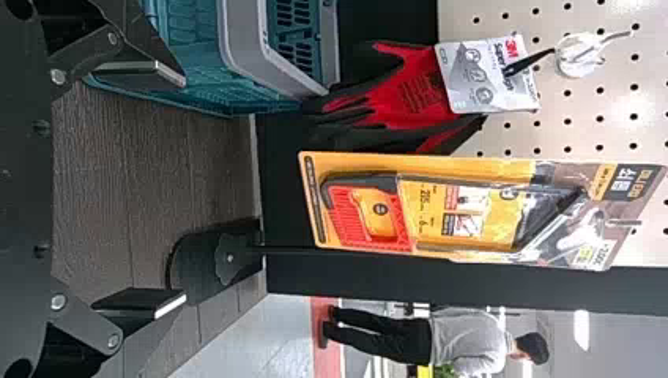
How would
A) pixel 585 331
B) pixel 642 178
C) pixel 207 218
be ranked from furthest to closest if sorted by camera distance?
pixel 585 331
pixel 207 218
pixel 642 178

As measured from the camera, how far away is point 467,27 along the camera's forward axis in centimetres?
36.0

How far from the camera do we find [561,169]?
254 millimetres

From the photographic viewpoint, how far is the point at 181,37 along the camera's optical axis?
0.752 feet

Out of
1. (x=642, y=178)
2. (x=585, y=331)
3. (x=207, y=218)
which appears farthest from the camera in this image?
(x=585, y=331)

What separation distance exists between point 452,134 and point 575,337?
2.802m

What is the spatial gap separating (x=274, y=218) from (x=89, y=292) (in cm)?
25.5

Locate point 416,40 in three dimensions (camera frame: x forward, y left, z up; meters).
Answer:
(0.393, -0.089, 0.170)

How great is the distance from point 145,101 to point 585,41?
1.367 feet

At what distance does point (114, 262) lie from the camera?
26.1 cm

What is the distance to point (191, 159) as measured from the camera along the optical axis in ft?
1.149

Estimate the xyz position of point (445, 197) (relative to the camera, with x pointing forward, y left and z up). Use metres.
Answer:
(0.290, -0.090, -0.009)

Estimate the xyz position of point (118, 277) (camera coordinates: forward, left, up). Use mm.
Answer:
(264, 172, -71)

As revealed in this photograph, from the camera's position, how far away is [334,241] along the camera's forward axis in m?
0.340

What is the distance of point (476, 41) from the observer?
30.9 cm

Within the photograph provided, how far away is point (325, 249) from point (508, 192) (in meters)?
0.213

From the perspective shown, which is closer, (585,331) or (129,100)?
(129,100)

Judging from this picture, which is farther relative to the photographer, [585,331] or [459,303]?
[585,331]

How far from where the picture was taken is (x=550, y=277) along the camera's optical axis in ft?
1.346

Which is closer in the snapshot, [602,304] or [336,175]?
[336,175]

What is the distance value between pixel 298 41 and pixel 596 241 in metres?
0.350

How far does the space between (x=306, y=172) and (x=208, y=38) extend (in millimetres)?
131

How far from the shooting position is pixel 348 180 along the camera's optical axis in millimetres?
291
